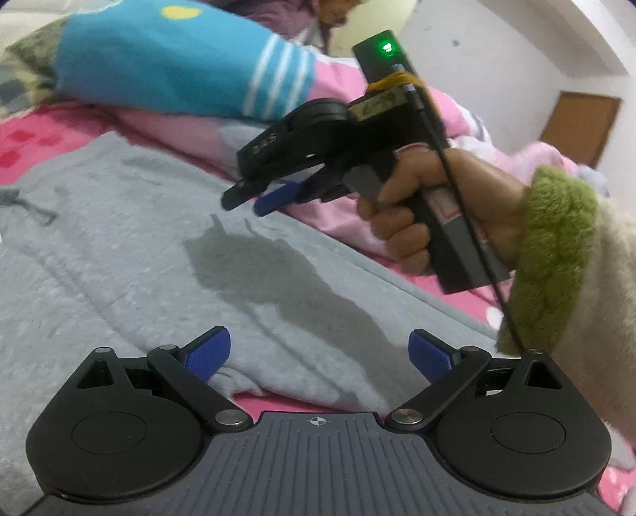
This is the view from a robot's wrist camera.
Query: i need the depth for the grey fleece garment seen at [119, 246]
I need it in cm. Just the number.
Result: 18.8
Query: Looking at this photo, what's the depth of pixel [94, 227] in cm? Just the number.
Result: 18.4
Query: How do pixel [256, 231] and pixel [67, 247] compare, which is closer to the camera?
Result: pixel [67, 247]
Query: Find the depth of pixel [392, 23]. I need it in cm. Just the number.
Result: 145.7
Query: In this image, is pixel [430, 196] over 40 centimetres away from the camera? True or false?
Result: False
